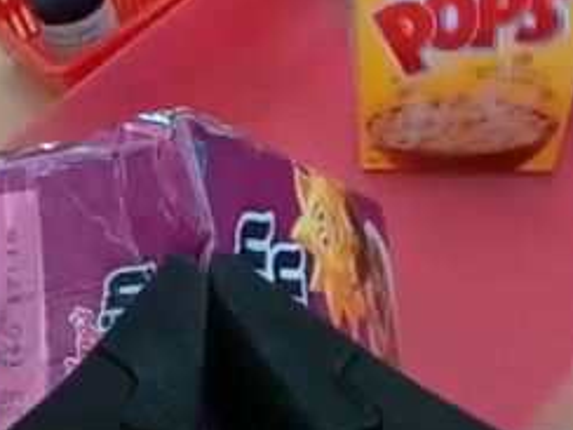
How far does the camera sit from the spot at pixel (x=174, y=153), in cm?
Maybe 11.3 cm.
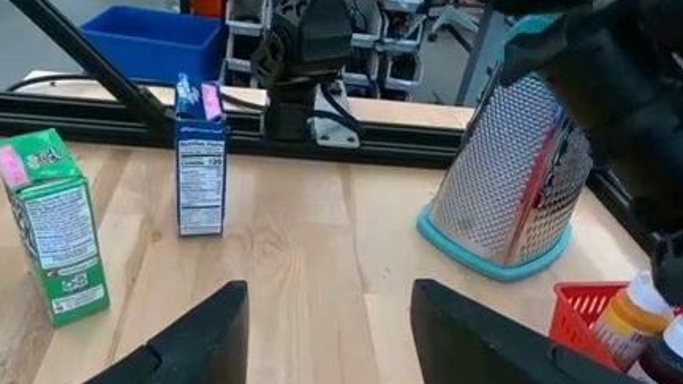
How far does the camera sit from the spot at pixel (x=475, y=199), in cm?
Maybe 46.9 cm.
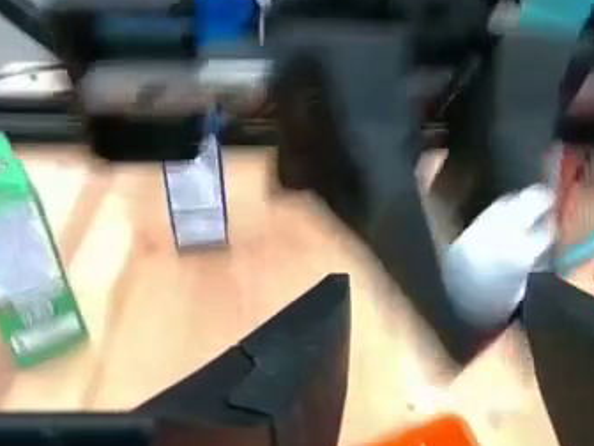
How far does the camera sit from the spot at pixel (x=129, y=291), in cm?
Maybe 43.2 cm.
